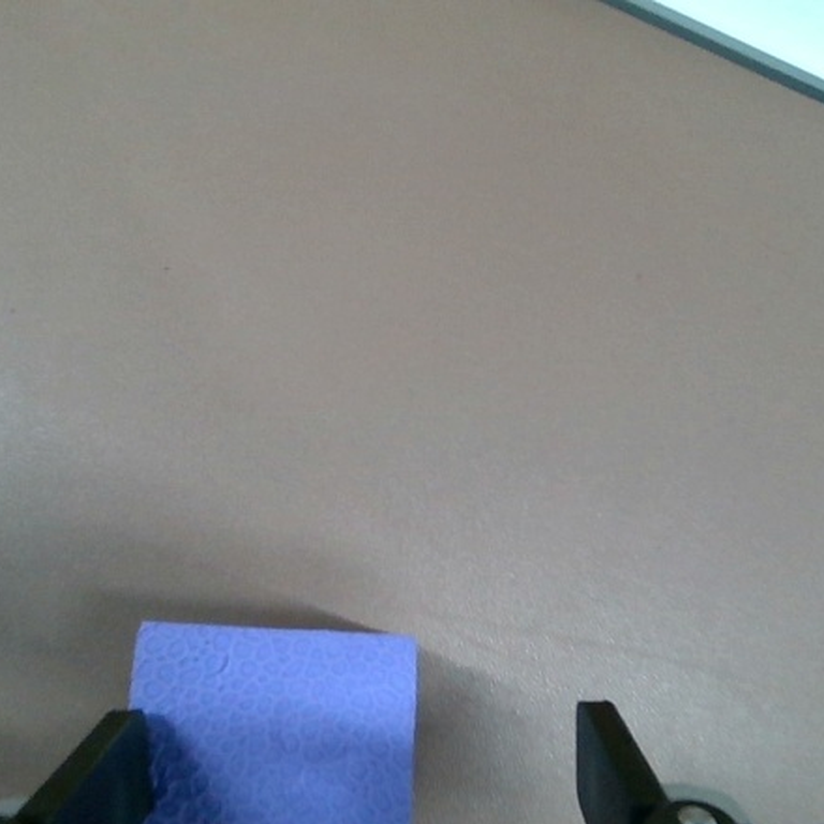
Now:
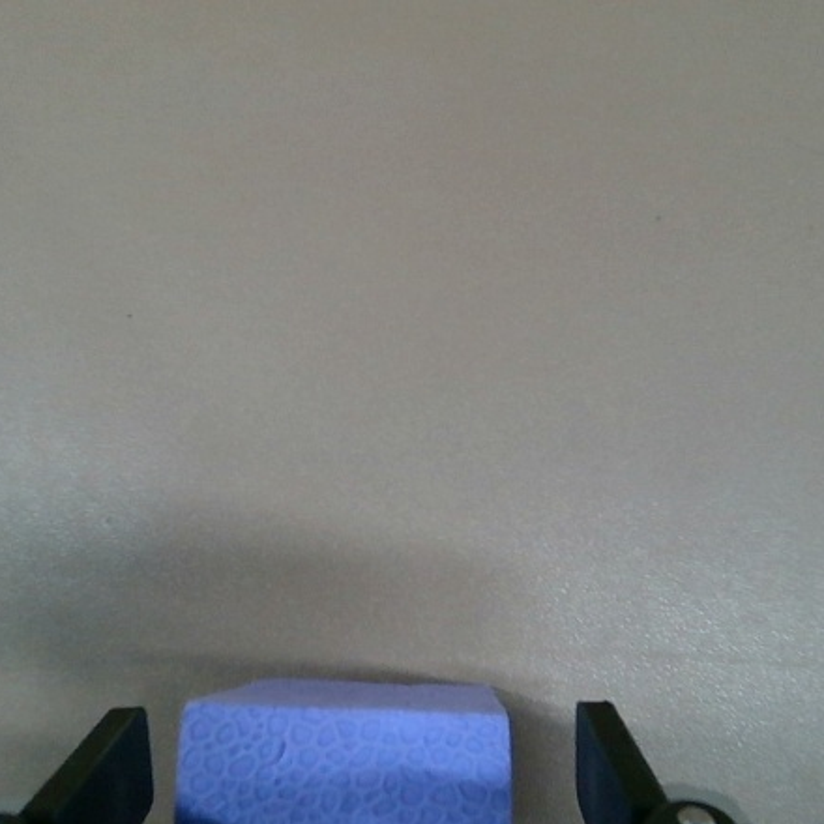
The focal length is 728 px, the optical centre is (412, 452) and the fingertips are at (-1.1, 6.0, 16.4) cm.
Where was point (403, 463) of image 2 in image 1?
[392, 443]
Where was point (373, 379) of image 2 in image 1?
[378, 366]
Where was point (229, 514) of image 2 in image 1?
[228, 463]
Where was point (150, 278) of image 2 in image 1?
[190, 237]
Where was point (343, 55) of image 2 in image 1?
[394, 74]
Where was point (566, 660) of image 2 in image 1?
[505, 633]
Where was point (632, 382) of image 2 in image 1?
[595, 410]
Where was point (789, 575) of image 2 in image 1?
[696, 591]
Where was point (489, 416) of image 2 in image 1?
[473, 417]
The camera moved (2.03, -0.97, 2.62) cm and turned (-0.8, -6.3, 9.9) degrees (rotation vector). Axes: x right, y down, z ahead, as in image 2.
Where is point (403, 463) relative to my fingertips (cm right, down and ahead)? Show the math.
Match in image 1: (392, 443)
Lens distortion: small
Without the rotation = (392, 443) rotated by (0.8, 6.3, -9.9) degrees = (470, 429)
Parallax in x = 470 - 403 = 67 px
Pixels from centre = 470 - 412 = 58 px
Depth = (focal length * move right - pixels from centre * move ahead) / parallax = (728 * 2.03 - 58 * 2.62) / 67 = (1477.84 - 151.96) / 67 = 1325.88 / 67 = 19.8 cm
Right of the camera = (x - centre x) * depth / focal length = (403 - 412) * 19.8 / 728 = -0.2 cm
Down from the camera = (y - centre y) * depth / focal length = (463 - 452) * 19.8 / 728 = 0.3 cm
Offset = (right, down, depth) - fingertips = (-0.2, 0.3, 19.8) - (-1.1, 6.0, 16.4) = (0.9, -5.7, 3.4) cm
Between the fingers? no
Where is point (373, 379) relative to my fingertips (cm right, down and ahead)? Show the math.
Match in image 1: (378, 366)
Lens distortion: small
Without the rotation = (378, 366) rotated by (0.8, 6.3, -9.9) degrees = (443, 356)
Parallax in x = 443 - 373 = 70 px
Pixels from centre = 443 - 412 = 31 px
Depth = (focal length * move right - pixels from centre * move ahead) / parallax = (728 * 2.03 - 31 * 2.62) / 70 = (1477.84 - 81.22) / 70 = 1396.62 / 70 = 20.0 cm
Right of the camera = (x - centre x) * depth / focal length = (373 - 412) * 20.0 / 728 = -1.1 cm
Down from the camera = (y - centre y) * depth / focal length = (379 - 452) * 20.0 / 728 = -2.0 cm
Offset = (right, down, depth) - fingertips = (-1.1, -2.0, 20.0) - (-1.1, 6.0, 16.4) = (0.0, -8.0, 3.6) cm
Between the fingers? no
